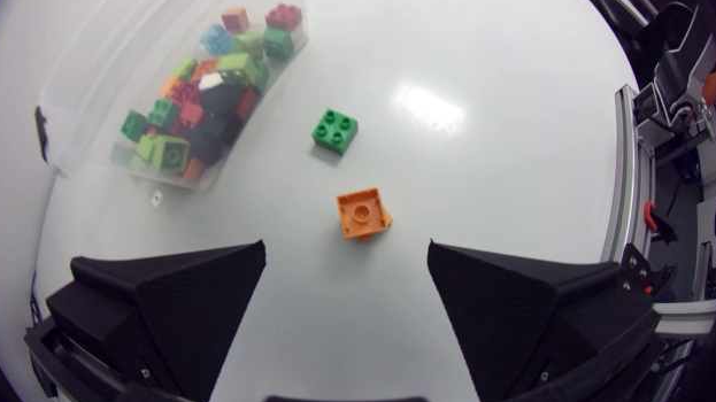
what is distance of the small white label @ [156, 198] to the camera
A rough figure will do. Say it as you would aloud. twenty-four centimetres
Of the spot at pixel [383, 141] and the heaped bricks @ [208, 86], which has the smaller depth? the heaped bricks @ [208, 86]
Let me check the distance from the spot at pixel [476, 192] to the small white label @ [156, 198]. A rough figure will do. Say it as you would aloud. thirty-five centimetres
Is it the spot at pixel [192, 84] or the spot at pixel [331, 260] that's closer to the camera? the spot at pixel [192, 84]
